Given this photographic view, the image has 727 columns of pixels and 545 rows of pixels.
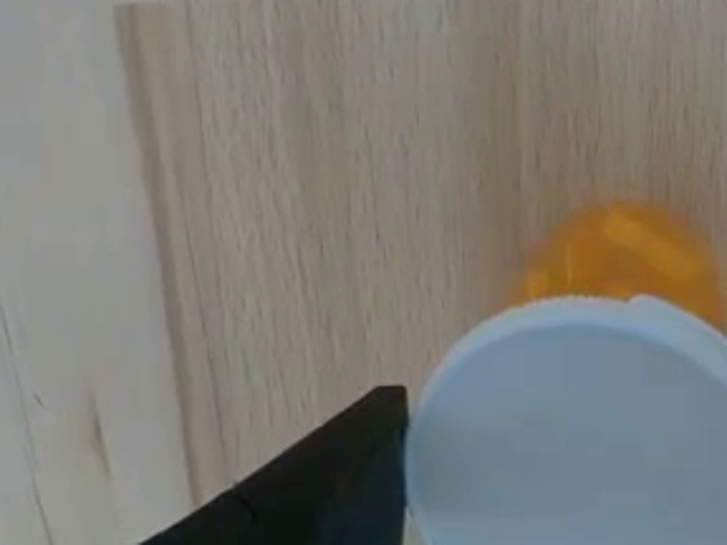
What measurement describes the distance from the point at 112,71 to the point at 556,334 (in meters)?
0.166

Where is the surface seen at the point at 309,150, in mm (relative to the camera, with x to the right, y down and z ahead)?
(-10, -25, 171)

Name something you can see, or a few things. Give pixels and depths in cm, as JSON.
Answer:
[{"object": "orange medicine bottle", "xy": [617, 263], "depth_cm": 15.0}]

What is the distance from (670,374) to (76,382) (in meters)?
0.196

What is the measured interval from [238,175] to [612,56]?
79mm

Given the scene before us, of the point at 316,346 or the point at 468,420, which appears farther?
the point at 316,346

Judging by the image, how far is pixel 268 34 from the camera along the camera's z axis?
0.548ft

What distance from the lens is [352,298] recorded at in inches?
6.96

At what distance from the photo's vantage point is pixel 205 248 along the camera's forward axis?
22.9 cm

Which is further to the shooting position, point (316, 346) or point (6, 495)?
point (6, 495)

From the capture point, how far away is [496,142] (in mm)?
163

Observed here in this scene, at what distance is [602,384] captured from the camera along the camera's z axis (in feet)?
0.304

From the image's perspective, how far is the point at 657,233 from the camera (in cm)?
15.4

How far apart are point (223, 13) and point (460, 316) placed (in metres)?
0.077

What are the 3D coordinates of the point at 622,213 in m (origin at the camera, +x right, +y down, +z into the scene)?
(0.052, -0.012, 0.158)

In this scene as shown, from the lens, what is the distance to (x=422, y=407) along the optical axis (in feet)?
0.327

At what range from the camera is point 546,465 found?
9.7 centimetres
